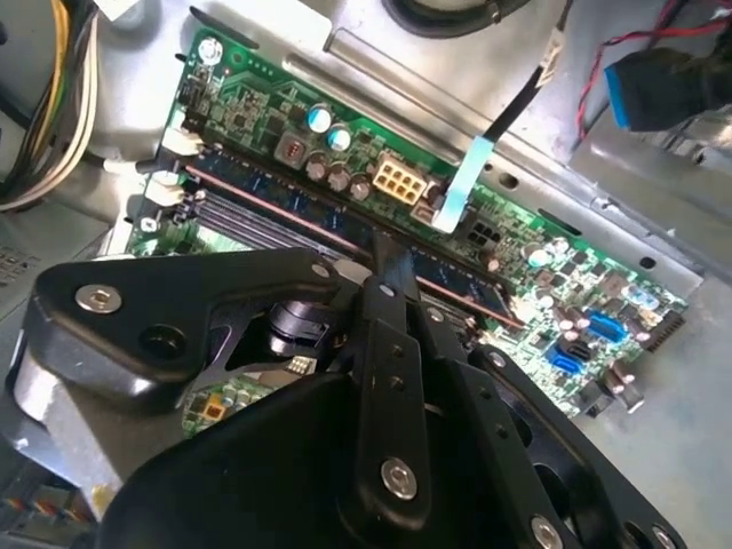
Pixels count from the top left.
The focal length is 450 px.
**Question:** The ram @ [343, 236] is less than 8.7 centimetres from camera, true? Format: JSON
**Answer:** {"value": false}

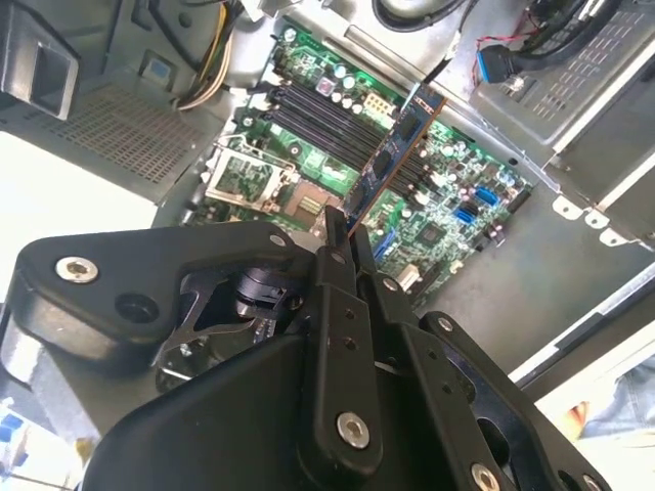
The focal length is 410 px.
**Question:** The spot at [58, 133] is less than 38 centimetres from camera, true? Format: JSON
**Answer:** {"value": true}

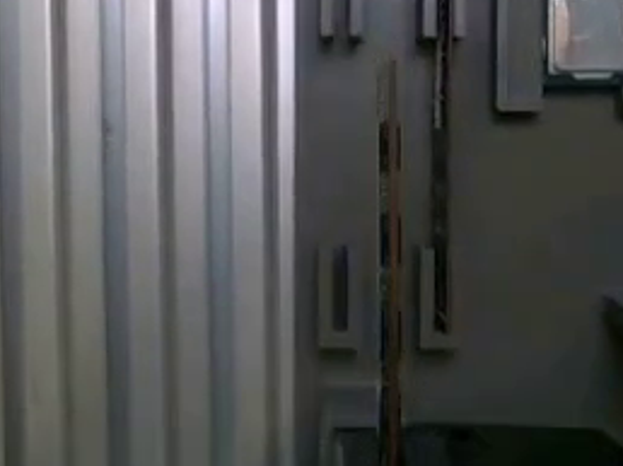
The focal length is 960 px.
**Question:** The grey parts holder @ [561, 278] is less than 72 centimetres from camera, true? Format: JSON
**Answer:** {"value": true}

